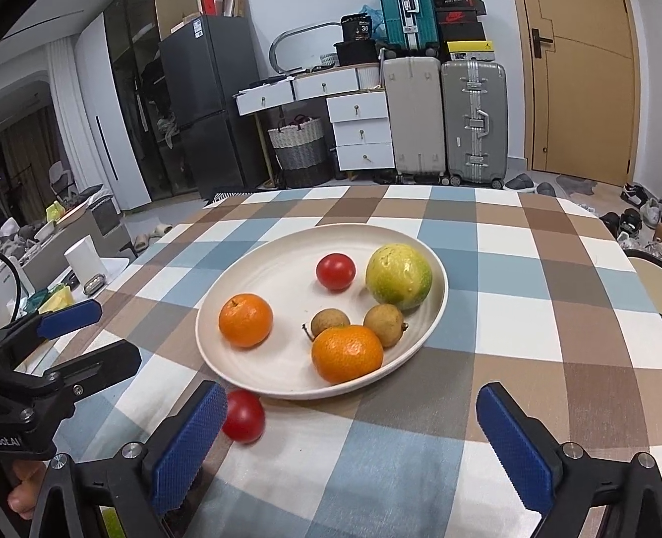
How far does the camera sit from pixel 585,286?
roughly 199 millimeters
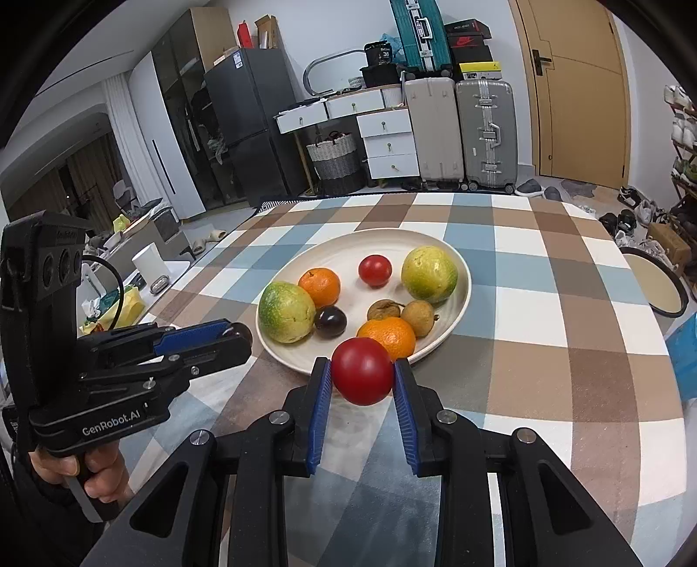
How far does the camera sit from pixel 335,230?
roughly 399 millimeters
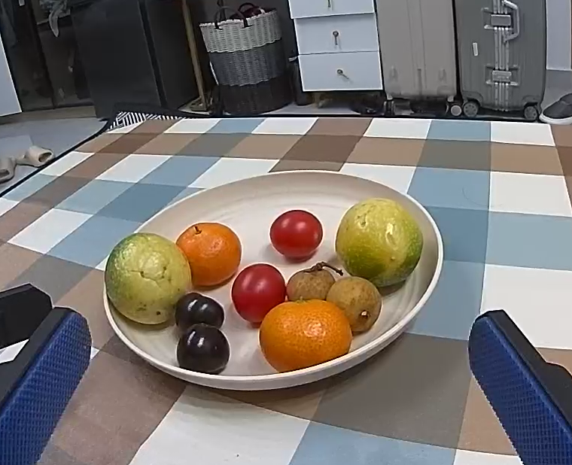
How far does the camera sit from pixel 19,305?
roughly 140 millimeters
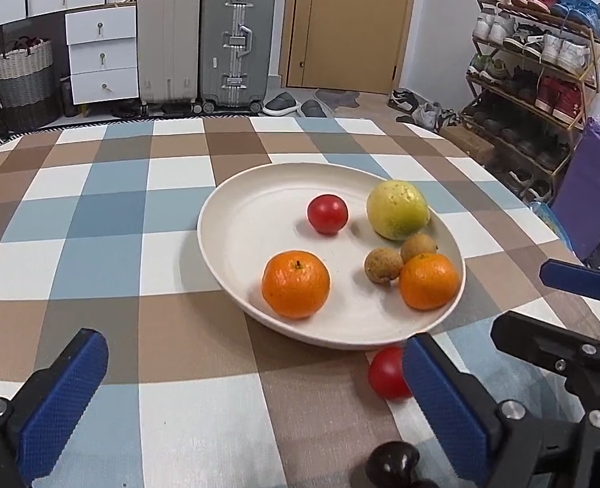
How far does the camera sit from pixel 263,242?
roughly 270 millimeters
